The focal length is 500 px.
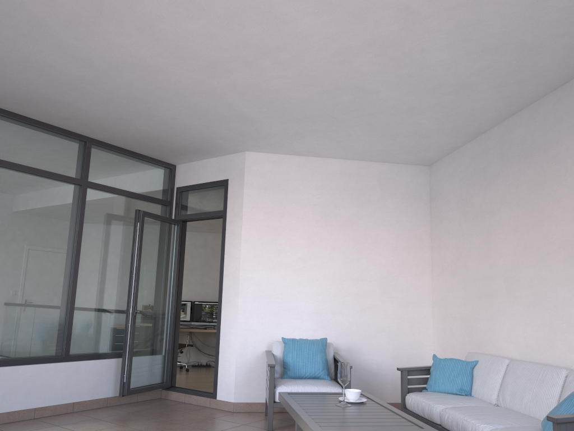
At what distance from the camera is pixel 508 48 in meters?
3.39

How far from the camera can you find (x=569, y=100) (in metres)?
3.83

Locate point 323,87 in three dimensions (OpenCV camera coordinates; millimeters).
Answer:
(297, -1048, 4084)

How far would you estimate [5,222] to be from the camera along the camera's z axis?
473cm

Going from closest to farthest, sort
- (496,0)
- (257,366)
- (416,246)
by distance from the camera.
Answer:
(496,0) < (257,366) < (416,246)

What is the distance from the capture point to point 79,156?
5407mm

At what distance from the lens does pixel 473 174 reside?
515 centimetres

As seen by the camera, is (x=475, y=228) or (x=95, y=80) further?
(x=475, y=228)

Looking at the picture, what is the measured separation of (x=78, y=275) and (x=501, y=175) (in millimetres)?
4394

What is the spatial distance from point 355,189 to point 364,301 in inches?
52.1

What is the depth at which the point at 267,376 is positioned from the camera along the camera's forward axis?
16.3 feet

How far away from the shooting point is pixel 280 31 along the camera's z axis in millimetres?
3274

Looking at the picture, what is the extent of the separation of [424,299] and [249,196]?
240 cm

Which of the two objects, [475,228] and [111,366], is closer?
[475,228]

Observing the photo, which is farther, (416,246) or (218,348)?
(416,246)

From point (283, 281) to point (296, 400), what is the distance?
2.16 m

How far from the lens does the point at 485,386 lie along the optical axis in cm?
418

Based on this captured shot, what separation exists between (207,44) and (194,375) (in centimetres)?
662

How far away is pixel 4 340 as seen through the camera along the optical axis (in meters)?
4.63

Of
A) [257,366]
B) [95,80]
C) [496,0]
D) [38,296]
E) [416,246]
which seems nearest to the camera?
[496,0]

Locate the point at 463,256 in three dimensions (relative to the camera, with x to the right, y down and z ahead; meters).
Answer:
(1.86, 0.43, 5.24)

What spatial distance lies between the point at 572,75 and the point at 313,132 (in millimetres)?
2345

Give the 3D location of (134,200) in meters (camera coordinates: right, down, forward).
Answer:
(-1.83, -0.18, 5.95)
